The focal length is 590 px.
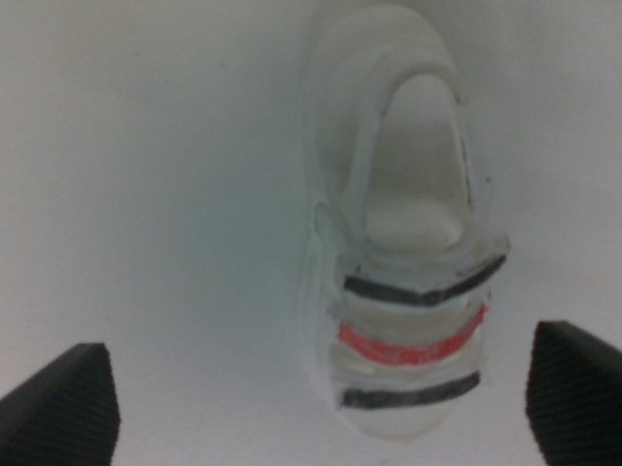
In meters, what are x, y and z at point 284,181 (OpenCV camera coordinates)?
(-0.008, -0.015, 0.169)

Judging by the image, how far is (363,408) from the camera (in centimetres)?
18.1

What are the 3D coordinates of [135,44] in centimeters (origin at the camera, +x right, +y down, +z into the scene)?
(-4.7, -5.0, 15.6)

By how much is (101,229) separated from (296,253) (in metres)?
0.057

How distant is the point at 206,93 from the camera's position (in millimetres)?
160

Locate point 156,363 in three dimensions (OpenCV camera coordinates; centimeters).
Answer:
(-4.7, 4.0, 17.8)

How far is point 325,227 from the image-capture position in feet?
0.549

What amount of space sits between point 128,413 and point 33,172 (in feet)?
0.256

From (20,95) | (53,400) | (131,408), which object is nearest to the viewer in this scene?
(53,400)

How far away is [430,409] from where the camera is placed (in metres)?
0.193

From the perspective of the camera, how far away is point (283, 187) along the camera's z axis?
16.9 cm

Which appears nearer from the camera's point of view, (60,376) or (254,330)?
(60,376)

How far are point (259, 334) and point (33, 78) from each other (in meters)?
0.096

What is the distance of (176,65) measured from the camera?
15.8cm

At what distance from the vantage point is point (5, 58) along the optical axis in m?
0.153

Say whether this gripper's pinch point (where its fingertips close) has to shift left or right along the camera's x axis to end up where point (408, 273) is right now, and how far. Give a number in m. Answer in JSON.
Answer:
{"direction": "right", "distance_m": 0.025}

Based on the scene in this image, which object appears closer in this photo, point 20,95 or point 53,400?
point 53,400

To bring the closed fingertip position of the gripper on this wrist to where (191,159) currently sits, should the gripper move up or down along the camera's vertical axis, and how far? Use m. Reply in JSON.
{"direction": "up", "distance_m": 0.050}

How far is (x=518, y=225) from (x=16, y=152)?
0.149 meters

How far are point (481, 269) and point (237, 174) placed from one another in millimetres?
75

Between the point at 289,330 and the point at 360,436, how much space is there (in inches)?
1.83

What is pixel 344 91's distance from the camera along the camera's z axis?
161 millimetres

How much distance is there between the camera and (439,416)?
19.7 centimetres

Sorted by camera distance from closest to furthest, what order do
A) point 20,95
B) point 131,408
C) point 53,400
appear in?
1. point 53,400
2. point 20,95
3. point 131,408

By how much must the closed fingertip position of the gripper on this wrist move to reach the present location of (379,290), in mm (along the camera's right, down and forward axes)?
(17, -13, 42)

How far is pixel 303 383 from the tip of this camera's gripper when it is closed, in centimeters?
7.1
